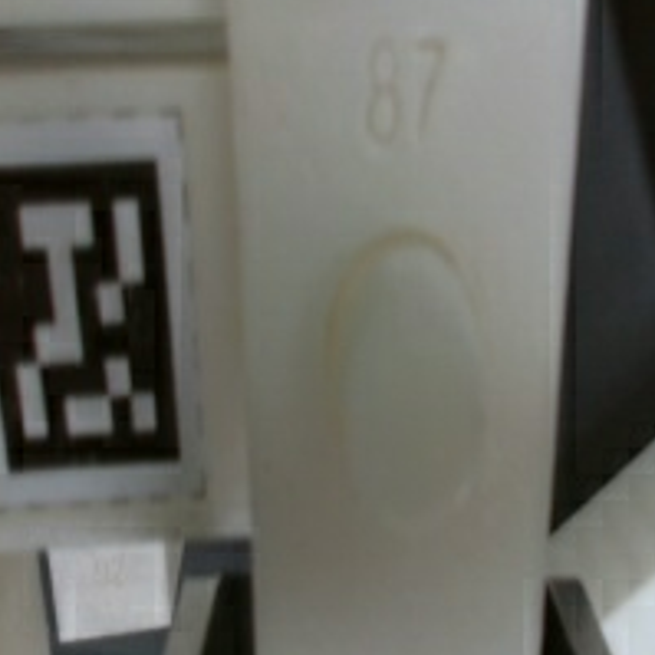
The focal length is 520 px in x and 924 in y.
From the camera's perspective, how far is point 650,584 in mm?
144

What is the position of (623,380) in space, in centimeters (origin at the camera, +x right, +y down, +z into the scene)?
(9.5, 1.0, 16.4)

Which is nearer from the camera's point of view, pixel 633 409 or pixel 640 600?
pixel 640 600

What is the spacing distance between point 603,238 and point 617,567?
0.182ft

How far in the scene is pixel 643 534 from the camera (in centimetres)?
15.2

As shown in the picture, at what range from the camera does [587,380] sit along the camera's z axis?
164 millimetres

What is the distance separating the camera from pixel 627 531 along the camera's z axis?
6.15 inches

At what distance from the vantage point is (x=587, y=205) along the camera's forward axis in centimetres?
15.4

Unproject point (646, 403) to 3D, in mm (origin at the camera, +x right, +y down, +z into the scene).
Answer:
(103, 14, 165)

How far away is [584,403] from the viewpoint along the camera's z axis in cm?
16.6

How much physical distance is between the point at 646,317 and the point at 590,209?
0.029m

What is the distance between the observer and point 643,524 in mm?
154

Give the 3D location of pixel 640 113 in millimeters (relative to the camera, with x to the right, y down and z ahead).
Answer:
(91, -35, 149)

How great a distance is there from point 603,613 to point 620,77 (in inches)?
3.42

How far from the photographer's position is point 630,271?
15.8 centimetres

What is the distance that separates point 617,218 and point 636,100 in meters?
0.020

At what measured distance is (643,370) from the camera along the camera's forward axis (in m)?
0.164

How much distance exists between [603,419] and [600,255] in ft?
0.104
